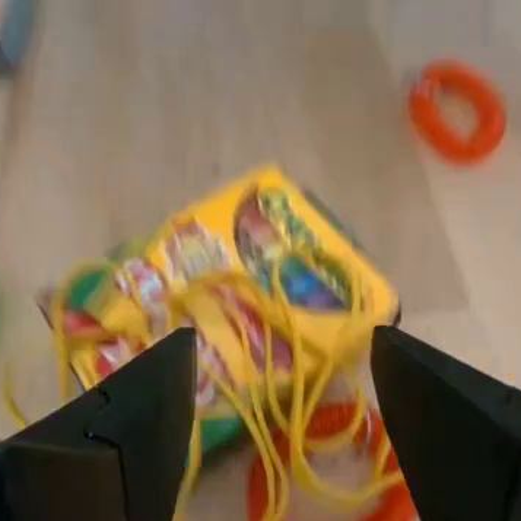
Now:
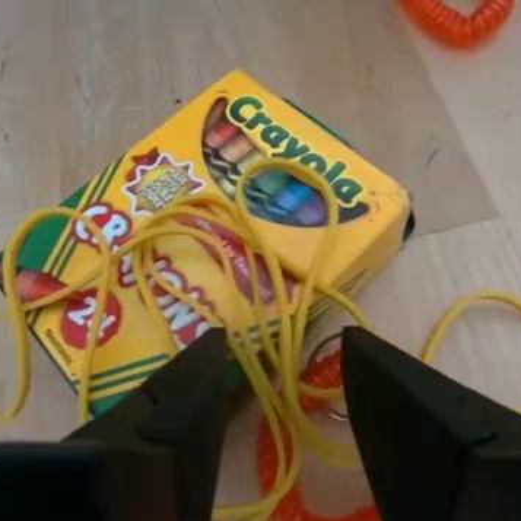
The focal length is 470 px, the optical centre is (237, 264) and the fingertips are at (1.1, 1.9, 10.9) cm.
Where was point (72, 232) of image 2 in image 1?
[113, 281]
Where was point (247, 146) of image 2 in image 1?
[271, 232]
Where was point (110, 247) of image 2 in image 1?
[145, 301]
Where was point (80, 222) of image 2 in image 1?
[121, 274]
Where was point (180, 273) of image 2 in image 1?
[201, 334]
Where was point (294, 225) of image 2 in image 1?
[303, 307]
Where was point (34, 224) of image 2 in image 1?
[81, 268]
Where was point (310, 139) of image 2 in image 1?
[322, 235]
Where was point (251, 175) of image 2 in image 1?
[273, 260]
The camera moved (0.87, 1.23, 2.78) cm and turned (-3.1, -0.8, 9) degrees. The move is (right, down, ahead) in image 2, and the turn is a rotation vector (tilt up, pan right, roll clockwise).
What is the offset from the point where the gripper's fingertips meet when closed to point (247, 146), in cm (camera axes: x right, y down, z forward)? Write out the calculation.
Match in image 1: (271, 232)
Lens distortion: small
With the camera's turn undone = (271, 232) rotated by (3.1, 0.8, -9) degrees = (270, 201)
Parallax in y = 201 - 146 = 55 px
Pixels from centre = 201 - 264 = -63 px
Depth = (focal length * move down - pixels from centre * move ahead) / parallax = (470 * 1.23 - (-63) * 2.78) / 55 = (578.1 - (-175.14)) / 55 = 753.24 / 55 = 13.7 cm
Right of the camera = (x - centre x) * depth / focal length = (247 - 237) * 13.7 / 470 = 0.3 cm
Down from the camera = (y - centre y) * depth / focal length = (146 - 264) * 13.7 / 470 = -3.4 cm
From the fingertips = (right, down, depth) - fingertips = (0.3, -3.4, 13.7) - (1.1, 1.9, 10.9) = (-0.8, -5.3, 2.8) cm
Would closing now pinch that exact spot? no
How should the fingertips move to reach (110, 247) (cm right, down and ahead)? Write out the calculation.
Match in image 1: (145, 301)
Lens distortion: small
With the camera's turn undone = (145, 301) rotated by (3.1, 0.8, -9) degrees = (157, 289)
Parallax in x = 157 - 110 = 47 px
Pixels from centre = 157 - 237 = -80 px
Depth = (focal length * move right - pixels from centre * move ahead) / parallax = (470 * 0.87 - (-80) * 2.78) / 47 = (408.9 - (-222.4)) / 47 = 631.3 / 47 = 13.4 cm
Right of the camera = (x - centre x) * depth / focal length = (110 - 237) * 13.4 / 470 = -3.6 cm
Down from the camera = (y - centre y) * depth / focal length = (247 - 264) * 13.4 / 470 = -0.5 cm
From the fingertips = (right, down, depth) - fingertips = (-3.6, -0.5, 13.4) - (1.1, 1.9, 10.9) = (-4.7, -2.4, 2.5) cm
Would closing now pinch that exact spot? no
